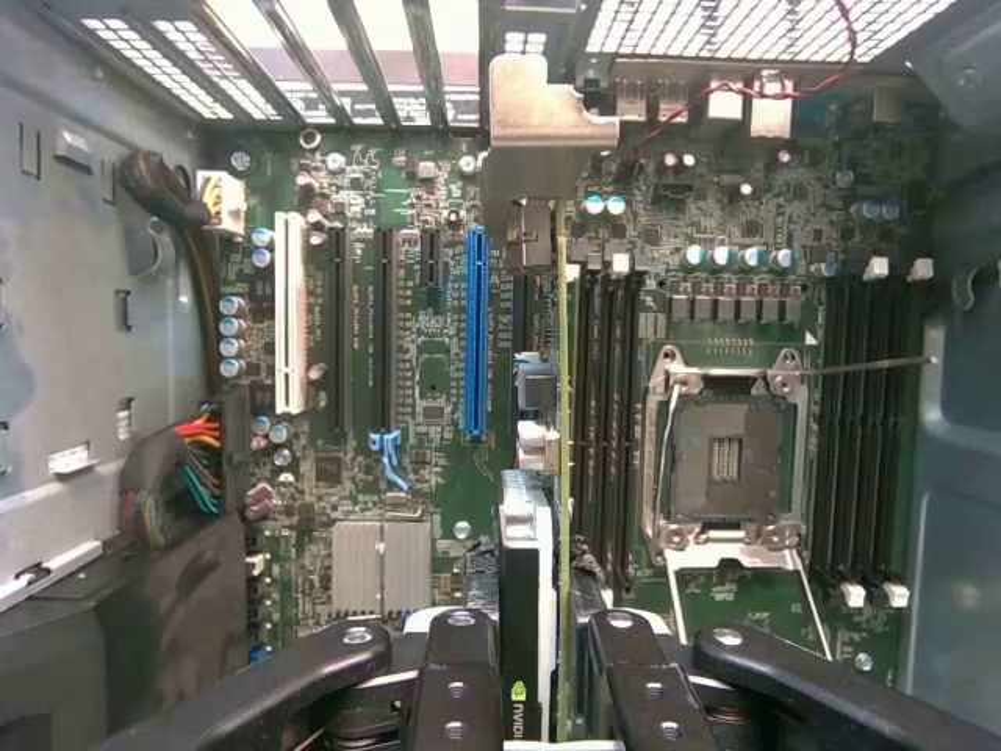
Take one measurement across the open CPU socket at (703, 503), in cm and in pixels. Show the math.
Actual size ~ 7.5 cm
Edge pixels: (643, 508), (801, 495)
Size in pixels = sqrt((801 - 643)**2 + (508 - 495)**2) = 159 px
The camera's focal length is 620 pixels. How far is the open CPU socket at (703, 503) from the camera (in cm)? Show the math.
Depth = focal length * actual size / size in pixels = 620 * 7.5 / 159 = 29.2 cm
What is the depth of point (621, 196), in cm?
27.5
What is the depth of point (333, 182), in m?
0.272
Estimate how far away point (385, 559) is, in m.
0.281
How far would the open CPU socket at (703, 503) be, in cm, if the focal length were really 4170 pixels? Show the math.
Depth = focal length * actual size / size in pixels = 4170 * 7.5 / 159 = 196.7 cm
